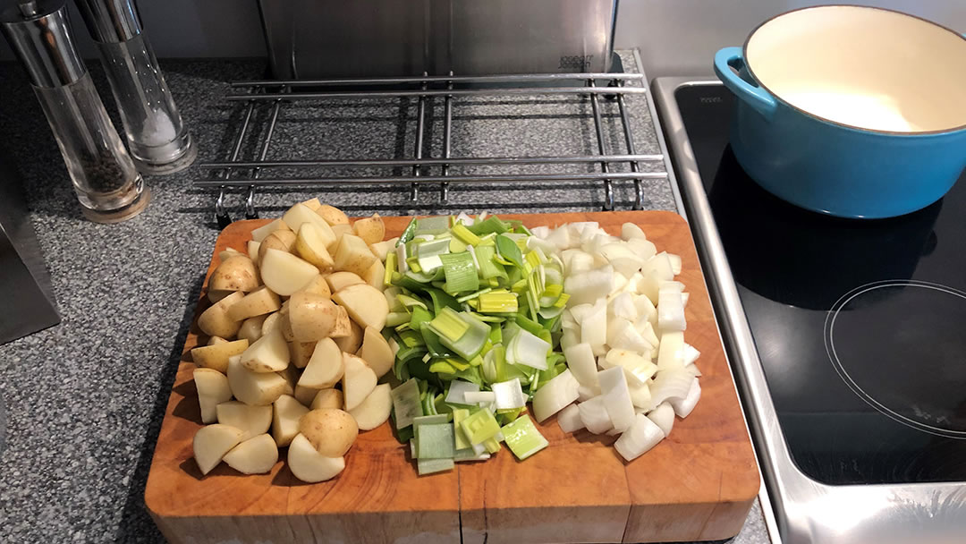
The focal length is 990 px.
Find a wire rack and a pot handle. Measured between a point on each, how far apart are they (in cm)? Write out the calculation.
Wire rack: at (423, 162), depth: about 90.5 cm
Pot handle: at (740, 84), depth: about 84.3 cm
Difference in the image plane: about 28.0 cm
Depth difference = 90.5 - 84.3 = 6.2 cm
Distance = sqrt(difference in the image plane^2 + depth difference^2) = sqrt(28.0^2 + 6.2^2) = 28.7 cm
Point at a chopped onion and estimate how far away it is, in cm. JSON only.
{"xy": [616, 397], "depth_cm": 69.8}
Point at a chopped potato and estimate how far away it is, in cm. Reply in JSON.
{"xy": [210, 392], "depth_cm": 70.4}
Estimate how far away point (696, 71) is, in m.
1.110
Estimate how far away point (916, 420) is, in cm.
76.2
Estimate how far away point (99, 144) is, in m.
0.859
